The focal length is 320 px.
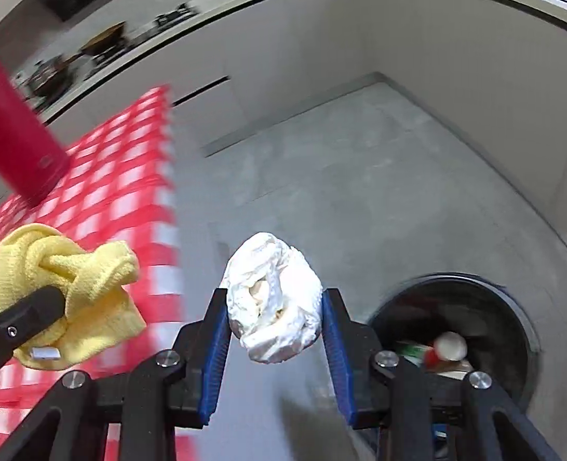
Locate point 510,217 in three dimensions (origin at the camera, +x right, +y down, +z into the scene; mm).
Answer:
(904, -39, 1038)

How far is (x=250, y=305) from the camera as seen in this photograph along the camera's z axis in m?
0.11

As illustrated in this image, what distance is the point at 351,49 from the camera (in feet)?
5.30

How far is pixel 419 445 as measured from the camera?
0.05 m

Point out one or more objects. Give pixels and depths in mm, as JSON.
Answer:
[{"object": "round black trash bin", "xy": [500, 325], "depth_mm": 333}, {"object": "white paper wad", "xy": [274, 299], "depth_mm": 108}]

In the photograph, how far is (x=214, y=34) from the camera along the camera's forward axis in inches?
53.21

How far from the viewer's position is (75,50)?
1519mm

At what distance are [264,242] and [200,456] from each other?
14.3 cm

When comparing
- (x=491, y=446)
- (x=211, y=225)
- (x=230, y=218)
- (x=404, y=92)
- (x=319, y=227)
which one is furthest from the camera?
(x=404, y=92)

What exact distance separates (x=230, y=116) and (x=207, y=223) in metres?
1.42

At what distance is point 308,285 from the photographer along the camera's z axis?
0.365ft

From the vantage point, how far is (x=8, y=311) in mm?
102

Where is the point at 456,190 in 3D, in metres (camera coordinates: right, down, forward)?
(0.731, -0.160, 1.202)

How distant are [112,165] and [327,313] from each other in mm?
402

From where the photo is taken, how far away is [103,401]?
61 millimetres

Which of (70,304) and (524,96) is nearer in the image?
(70,304)

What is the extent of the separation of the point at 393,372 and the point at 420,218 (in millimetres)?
1240

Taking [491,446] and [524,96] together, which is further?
[524,96]
